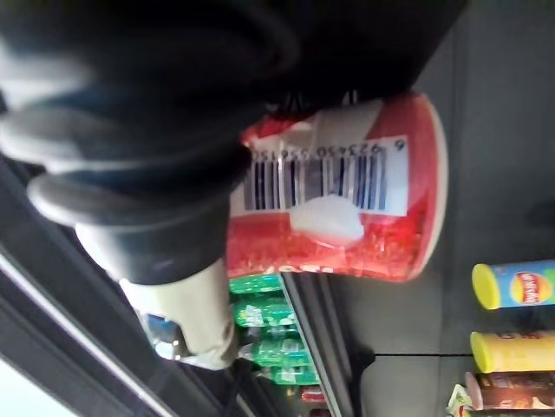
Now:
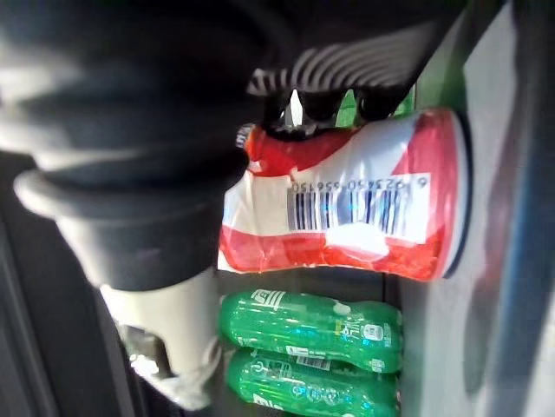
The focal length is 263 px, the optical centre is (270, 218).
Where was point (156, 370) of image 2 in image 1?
moved
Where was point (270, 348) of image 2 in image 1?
hidden
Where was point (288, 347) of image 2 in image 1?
hidden
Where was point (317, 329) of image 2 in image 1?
hidden
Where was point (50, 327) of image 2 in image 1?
hidden
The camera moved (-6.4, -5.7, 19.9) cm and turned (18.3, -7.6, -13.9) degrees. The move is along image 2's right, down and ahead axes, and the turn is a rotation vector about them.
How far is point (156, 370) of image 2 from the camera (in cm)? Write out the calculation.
Match in image 1: it moved, so can't triangulate
Depth ≈ 7.5 cm
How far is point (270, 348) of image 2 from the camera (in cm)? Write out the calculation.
Match in image 1: hidden, so can't triangulate
Depth ≈ 24.8 cm
